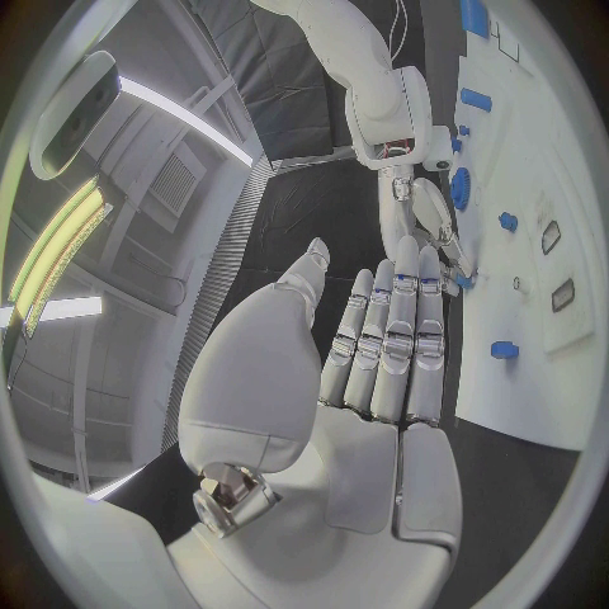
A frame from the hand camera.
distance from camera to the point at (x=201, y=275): 163 centimetres
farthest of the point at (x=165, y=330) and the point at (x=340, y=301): the point at (x=165, y=330)
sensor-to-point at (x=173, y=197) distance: 156 centimetres
